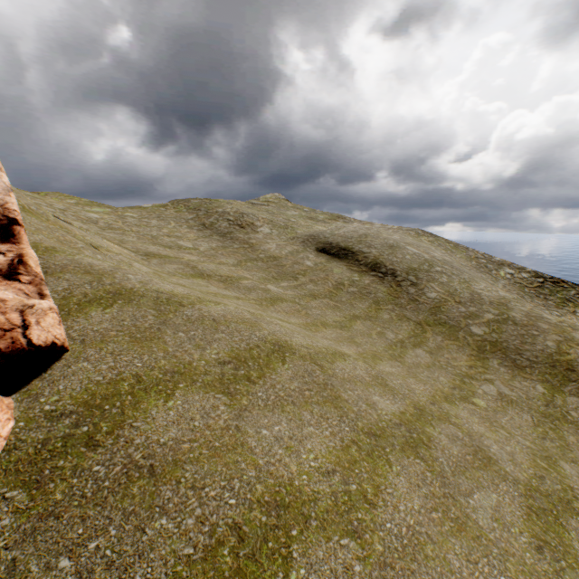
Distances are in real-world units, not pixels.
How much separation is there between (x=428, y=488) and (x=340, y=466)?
204 cm

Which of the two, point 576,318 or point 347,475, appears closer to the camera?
point 347,475

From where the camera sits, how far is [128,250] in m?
15.5

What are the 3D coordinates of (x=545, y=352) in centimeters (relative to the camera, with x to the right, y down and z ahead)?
(1352, 332, 1527)

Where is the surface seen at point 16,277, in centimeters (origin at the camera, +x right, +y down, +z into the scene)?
(-567, -25, 602)

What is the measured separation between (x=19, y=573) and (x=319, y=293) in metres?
17.2

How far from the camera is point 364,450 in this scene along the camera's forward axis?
594cm

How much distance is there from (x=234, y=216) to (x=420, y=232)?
27542 millimetres

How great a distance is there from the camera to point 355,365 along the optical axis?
32.4 ft

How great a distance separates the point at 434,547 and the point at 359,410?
281cm

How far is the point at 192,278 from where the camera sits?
1507 cm

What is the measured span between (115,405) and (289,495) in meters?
3.15

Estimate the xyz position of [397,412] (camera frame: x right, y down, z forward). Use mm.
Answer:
(2977, 3401, 7973)

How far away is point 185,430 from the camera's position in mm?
4855

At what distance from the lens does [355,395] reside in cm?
766

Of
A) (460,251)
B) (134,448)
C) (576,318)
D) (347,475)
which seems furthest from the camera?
(460,251)

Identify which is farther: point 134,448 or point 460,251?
point 460,251

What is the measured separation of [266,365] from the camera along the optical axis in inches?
283

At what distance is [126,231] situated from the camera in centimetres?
2059

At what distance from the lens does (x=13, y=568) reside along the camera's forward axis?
312 cm

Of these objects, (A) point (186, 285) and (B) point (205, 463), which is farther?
(A) point (186, 285)

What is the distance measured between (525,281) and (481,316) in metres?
22.4

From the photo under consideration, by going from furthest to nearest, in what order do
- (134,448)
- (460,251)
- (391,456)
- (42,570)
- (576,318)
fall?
(460,251) > (576,318) > (391,456) > (134,448) > (42,570)
